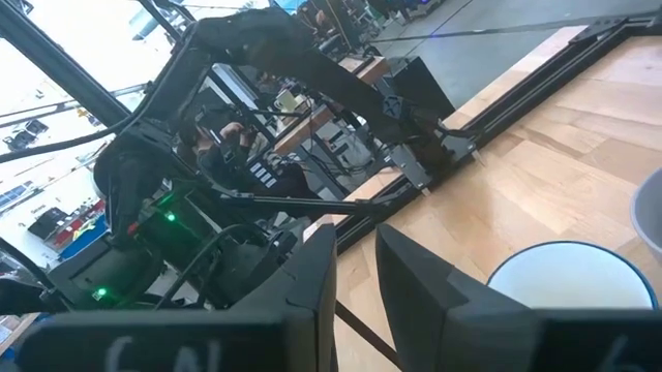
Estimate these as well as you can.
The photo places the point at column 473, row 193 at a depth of 53.2 cm.
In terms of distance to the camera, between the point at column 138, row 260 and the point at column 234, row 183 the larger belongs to the point at column 234, row 183.
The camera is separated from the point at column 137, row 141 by 32.0 cm.
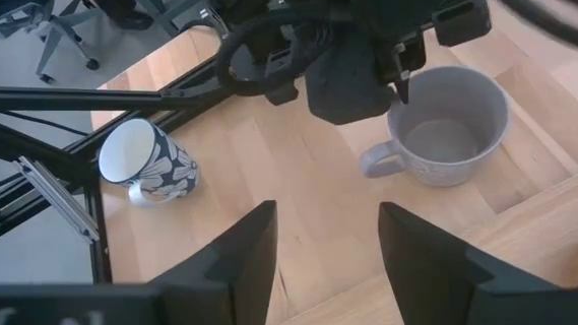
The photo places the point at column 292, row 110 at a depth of 46.9 cm.
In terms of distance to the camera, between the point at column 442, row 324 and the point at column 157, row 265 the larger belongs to the point at column 157, row 265.
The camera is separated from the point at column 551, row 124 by 34.4 cm.
